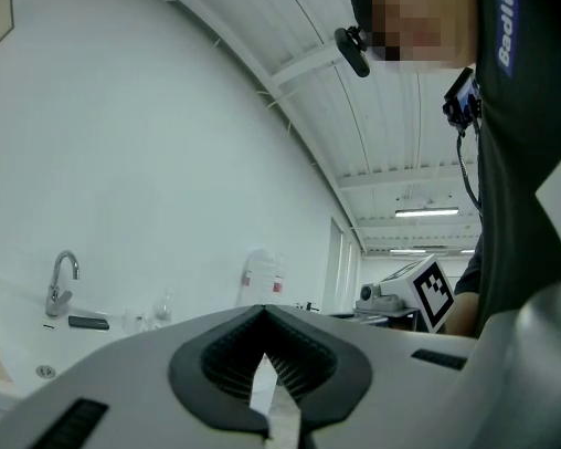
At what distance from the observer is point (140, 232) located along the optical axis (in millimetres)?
579

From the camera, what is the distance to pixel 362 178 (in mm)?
2434

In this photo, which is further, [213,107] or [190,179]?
[213,107]

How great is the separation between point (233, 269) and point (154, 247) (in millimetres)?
500

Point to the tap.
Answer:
(54, 299)

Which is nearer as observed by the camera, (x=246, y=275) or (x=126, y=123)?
(x=126, y=123)

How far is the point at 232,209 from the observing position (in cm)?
103.1

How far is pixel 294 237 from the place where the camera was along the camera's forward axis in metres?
1.651

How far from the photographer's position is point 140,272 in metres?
0.561

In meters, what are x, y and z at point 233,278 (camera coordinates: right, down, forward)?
(-0.293, 0.341, 0.995)

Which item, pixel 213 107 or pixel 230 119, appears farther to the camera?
pixel 230 119

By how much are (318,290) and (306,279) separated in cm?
41.9

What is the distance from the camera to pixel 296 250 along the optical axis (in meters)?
1.677

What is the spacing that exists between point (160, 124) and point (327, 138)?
1876mm

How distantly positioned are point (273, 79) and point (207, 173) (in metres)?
1.116

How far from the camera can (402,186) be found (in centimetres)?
239.7

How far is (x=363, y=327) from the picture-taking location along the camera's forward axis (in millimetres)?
73

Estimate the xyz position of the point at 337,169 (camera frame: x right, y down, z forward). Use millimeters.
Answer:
(882, -838, 2467)
